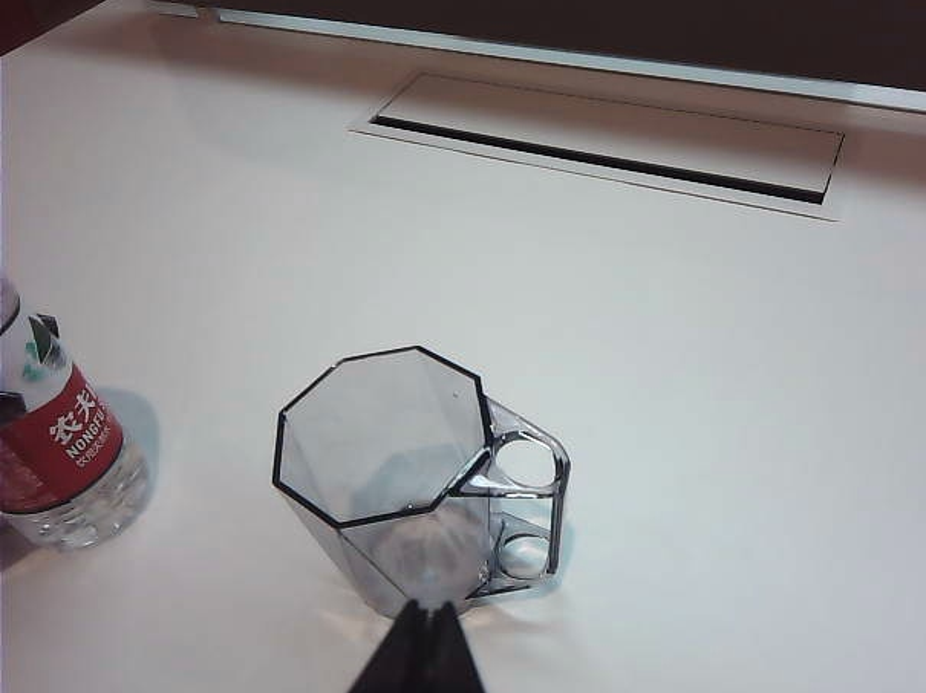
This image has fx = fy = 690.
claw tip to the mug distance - 22.4 cm.
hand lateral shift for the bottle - 18.8 cm left.
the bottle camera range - 31.8 cm.
